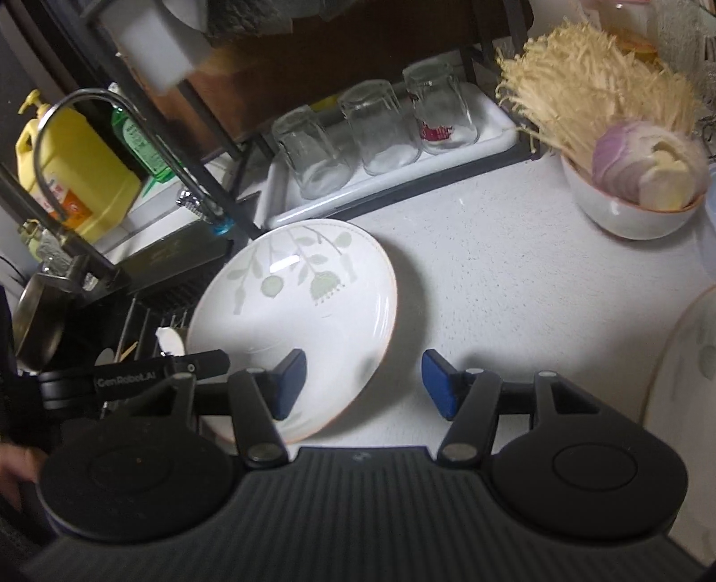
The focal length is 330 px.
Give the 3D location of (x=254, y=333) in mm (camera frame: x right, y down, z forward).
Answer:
(-92, 51, 271)

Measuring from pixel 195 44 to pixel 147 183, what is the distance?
0.469 m

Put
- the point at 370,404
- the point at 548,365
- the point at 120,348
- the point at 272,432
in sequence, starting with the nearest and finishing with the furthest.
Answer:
the point at 272,432 < the point at 548,365 < the point at 370,404 < the point at 120,348

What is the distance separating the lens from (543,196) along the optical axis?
0.244 meters

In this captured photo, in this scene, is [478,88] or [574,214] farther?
[478,88]

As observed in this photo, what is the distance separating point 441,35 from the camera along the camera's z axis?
0.796ft

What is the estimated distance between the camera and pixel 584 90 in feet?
0.508

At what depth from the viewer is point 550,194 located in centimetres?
24.2

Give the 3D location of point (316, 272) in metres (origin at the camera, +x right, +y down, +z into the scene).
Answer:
(-0.038, -0.002, 0.276)

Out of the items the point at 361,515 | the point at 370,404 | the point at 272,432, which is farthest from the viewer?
the point at 370,404

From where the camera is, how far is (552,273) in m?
0.205

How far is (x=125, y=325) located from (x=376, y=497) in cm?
51.3

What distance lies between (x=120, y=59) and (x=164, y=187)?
1.128 feet

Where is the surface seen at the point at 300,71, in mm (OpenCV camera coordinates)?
(-59, -194, 272)

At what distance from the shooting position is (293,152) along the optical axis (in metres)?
0.324

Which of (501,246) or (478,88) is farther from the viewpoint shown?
(478,88)

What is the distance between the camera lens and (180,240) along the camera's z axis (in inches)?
17.32

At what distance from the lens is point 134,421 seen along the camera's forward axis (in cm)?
5.6

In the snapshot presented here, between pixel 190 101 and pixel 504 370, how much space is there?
13.79 inches

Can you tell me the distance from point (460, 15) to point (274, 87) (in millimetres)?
192

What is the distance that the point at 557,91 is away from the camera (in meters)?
0.162

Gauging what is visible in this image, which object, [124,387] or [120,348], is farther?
[120,348]

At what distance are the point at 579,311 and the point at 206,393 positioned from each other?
0.212 metres
